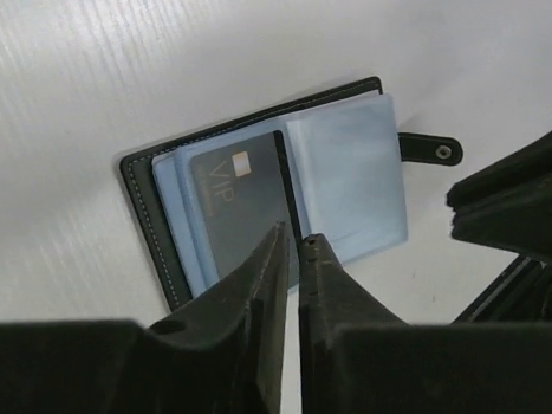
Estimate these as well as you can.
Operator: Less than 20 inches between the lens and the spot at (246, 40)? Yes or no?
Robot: yes
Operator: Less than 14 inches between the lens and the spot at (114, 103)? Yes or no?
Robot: yes
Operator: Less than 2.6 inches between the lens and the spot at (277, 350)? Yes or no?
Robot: no
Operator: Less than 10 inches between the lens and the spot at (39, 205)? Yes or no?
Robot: yes
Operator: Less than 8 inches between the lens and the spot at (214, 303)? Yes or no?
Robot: yes
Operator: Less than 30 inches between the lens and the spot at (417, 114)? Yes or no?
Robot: yes
